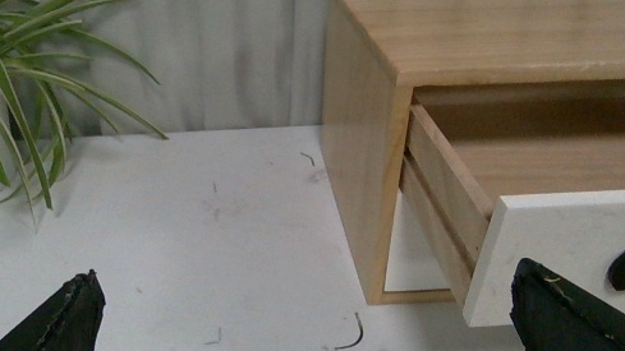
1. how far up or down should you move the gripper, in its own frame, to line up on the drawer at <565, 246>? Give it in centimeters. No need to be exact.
8 centimeters down
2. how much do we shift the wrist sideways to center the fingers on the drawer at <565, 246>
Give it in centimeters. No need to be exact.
14 centimeters to the right
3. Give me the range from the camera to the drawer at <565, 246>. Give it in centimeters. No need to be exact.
23 centimeters
